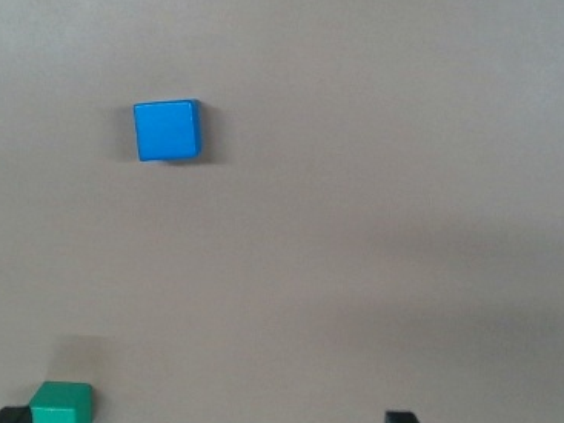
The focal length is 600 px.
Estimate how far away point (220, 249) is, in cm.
57.5
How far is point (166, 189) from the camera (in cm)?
56.4
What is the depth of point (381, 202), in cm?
56.1
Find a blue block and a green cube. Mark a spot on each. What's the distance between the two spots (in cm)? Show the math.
Blue block: pixel (169, 131), depth: about 50.7 cm
Green cube: pixel (62, 416), depth: about 56.8 cm
Gap across the image: about 28.7 cm
Depth gap = 56.8 - 50.7 = 6.1 cm
Total distance = sqrt(gap across the image^2 + depth gap^2) = sqrt(28.7^2 + 6.1^2) = 29.3 cm
